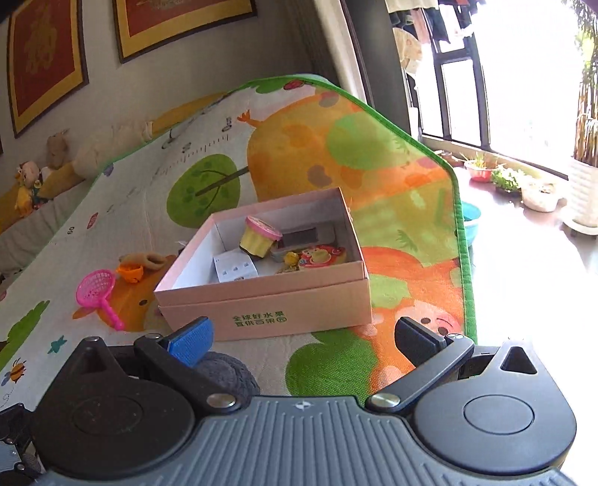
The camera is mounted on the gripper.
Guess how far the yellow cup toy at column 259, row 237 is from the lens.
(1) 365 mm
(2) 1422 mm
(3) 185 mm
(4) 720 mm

(1) 365 mm

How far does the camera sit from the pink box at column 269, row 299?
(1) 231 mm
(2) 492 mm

(1) 231 mm

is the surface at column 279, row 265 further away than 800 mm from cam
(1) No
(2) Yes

(1) No

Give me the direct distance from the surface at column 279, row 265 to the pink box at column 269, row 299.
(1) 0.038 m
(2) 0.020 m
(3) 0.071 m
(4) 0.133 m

(4) 0.133 m

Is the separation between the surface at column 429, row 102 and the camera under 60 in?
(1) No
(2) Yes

(1) No

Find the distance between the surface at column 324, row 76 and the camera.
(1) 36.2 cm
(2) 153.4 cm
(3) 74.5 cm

(3) 74.5 cm

